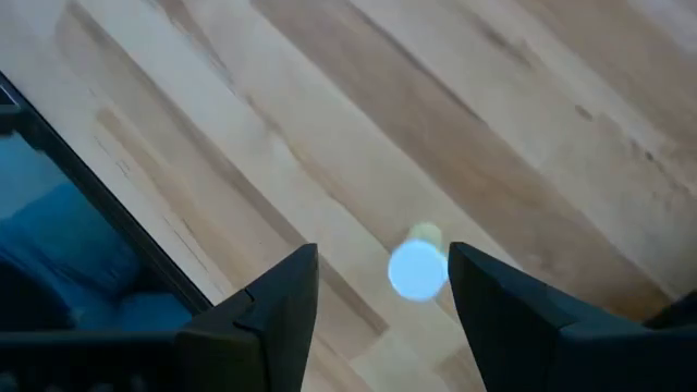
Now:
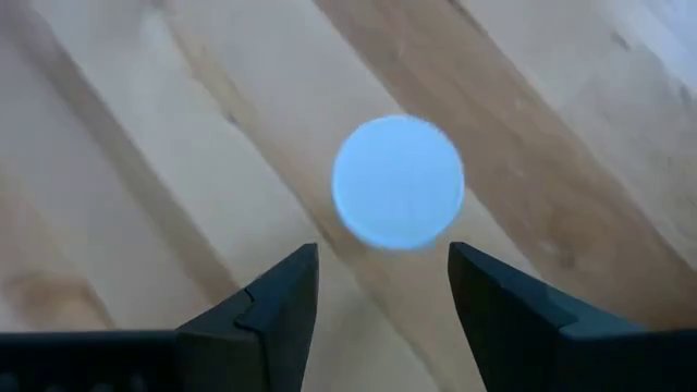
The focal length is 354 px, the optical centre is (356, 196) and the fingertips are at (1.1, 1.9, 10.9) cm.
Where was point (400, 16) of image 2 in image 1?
[422, 117]
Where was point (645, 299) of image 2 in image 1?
[603, 287]
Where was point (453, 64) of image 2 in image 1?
[463, 146]
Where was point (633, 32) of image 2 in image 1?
[594, 104]
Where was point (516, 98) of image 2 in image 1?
[510, 165]
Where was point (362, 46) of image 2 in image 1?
[399, 140]
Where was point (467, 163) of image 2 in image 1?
[478, 211]
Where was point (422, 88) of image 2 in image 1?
[443, 164]
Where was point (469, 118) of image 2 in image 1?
[477, 181]
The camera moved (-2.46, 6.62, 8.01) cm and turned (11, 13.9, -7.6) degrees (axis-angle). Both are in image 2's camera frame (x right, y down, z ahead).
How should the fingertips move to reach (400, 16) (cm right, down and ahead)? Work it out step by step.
Same point in image 1: (422, 117)
Lens distortion: small
With the camera's turn undone = (422, 117) rotated by (-11, -13.9, 7.6) degrees = (340, 191)
Shift in y = 191 − 16 = 175 px
Pixels from centre = 191 − 196 = -5 px
Depth = (focal length × move down − pixels from centre × move ahead) ÷ shift = (354 × 6.62 − (-5) × 8.01) ÷ 175 = (2343.48 − (-40.05)) ÷ 175 = 2383.53 ÷ 175 = 13.6 cm
Right of the camera = (x − centre x) × depth ÷ focal length = (400 − 356) × 13.6 ÷ 354 = 1.7 cm
Down from the camera = (y − centre y) × depth ÷ focal length = (16 − 196) × 13.6 ÷ 354 = -6.9 cm
From the fingertips = (right, down, depth) − fingertips = (1.7, -6.9, 13.6) − (1.1, 1.9, 10.9) = (0.6, -8.8, 2.7) cm
Between the fingers? no
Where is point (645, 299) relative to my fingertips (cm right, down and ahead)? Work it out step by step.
Same point in image 1: (603, 287)
Lens distortion: small
With the camera's turn undone = (603, 287) rotated by (-11, -13.9, 7.6) degrees = (488, 373)
Shift in x = 488 − 645 = -157 px
Pixels from centre = 488 − 356 = 132 px
Depth = (focal length × move right − pixels from centre × move ahead) ÷ shift = (354 × (-2.46) − 132 × 8.01) ÷ (-157) = (-870.84 − 1057.32) ÷ (-157) = -1928.16 ÷ (-157) = 12.3 cm
Right of the camera ≈ 10.2 cm
Down from the camera ≈ 3.7 cm
From the fingertips = (right, down, depth) − fingertips = (10.2, 3.7, 12.3) − (1.1, 1.9, 10.9) = (9.1, 1.8, 1.4) cm
Between the fingers? no
